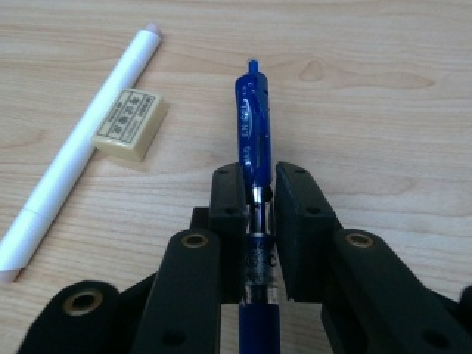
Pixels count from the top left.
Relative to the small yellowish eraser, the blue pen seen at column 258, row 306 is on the right in the image.
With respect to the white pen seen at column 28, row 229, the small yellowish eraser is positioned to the right in the frame.
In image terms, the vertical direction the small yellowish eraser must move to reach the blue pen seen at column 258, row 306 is down.
